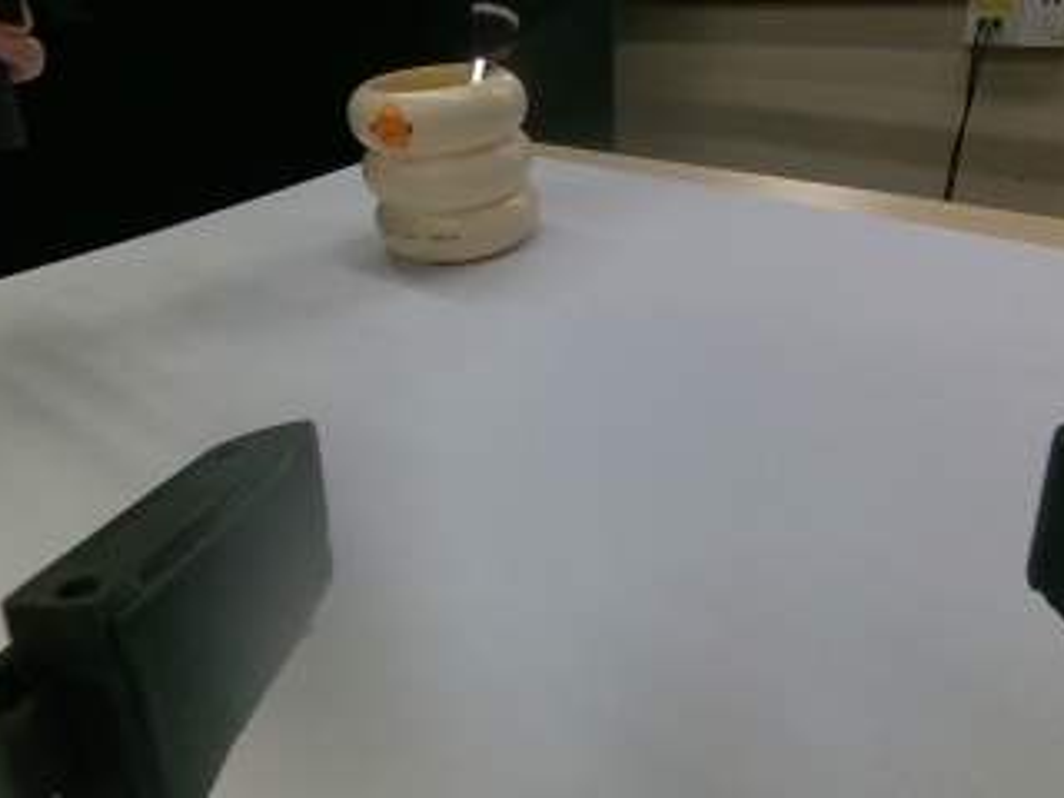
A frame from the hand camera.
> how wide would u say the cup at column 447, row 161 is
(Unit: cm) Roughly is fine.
Probably around 10 cm.
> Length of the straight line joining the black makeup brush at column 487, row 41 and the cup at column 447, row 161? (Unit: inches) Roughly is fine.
Looks like 3 in.
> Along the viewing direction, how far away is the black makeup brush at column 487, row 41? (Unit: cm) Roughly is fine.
Around 42 cm.
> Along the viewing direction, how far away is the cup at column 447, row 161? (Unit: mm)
Depth: 399 mm.
